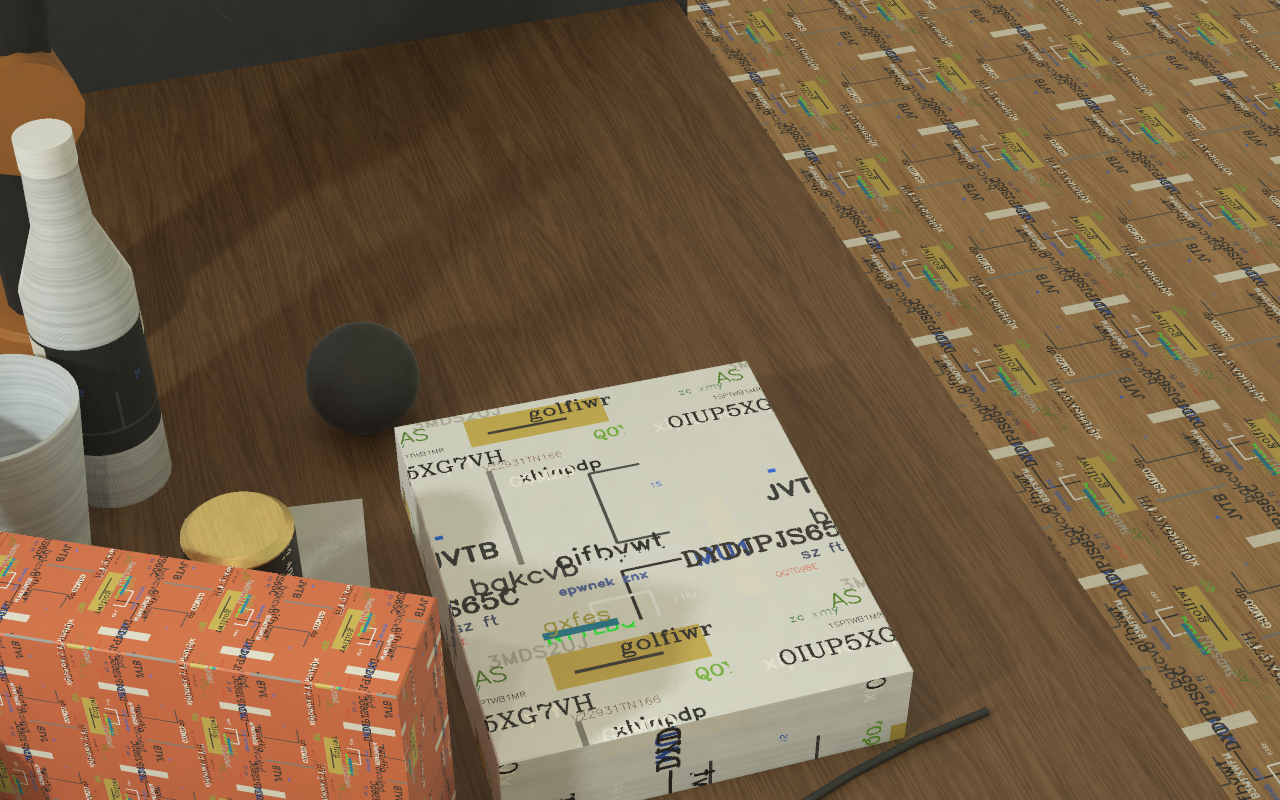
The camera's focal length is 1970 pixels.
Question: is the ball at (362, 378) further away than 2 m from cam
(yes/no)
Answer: No

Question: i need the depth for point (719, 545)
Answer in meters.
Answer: Approximately 1.024 m

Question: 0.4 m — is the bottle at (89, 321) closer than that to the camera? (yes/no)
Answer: No

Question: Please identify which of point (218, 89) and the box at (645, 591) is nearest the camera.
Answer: The box at (645, 591)

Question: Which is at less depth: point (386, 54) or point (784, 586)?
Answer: Point (784, 586)

